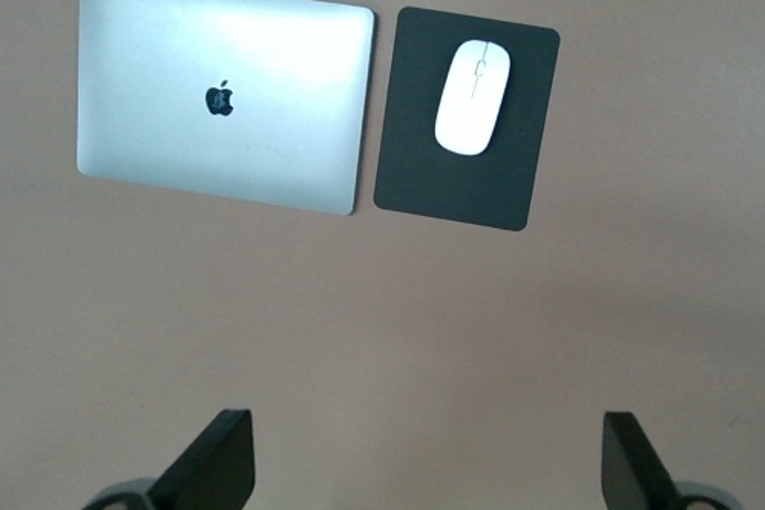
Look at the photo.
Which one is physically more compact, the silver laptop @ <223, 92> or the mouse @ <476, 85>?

The mouse.

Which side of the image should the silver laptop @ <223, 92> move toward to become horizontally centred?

Right.

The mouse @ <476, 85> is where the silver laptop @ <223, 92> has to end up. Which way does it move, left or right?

Right.

